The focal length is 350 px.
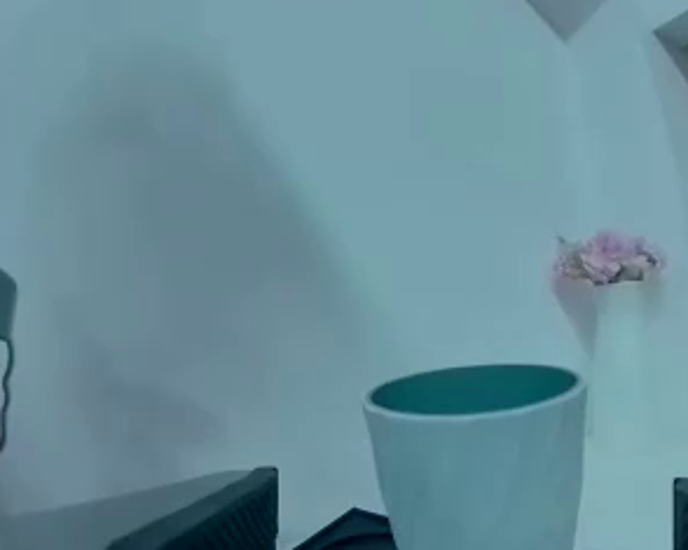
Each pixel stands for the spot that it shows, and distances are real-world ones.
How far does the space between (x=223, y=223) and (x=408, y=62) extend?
30.8 cm

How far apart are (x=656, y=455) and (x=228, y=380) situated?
1.686ft

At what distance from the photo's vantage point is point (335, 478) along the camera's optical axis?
36.0cm

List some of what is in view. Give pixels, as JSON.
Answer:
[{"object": "cup", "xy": [478, 502]}]

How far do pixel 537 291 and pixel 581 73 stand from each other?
0.394 metres

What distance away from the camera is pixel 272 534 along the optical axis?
81 mm

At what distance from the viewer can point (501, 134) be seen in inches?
17.56

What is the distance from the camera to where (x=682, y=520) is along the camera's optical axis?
44 mm

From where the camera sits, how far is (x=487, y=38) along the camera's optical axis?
462 millimetres

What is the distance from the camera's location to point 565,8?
452 millimetres

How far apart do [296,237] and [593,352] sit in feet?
1.355

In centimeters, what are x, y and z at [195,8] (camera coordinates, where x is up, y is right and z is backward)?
(31.9, -20.2, -39.4)

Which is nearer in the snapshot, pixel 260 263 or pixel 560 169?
pixel 260 263

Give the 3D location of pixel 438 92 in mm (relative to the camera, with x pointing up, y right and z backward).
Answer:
(246, 113, -436)

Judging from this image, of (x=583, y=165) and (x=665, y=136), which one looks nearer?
(x=665, y=136)

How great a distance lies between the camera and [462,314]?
406 millimetres

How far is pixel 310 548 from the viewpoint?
194 millimetres
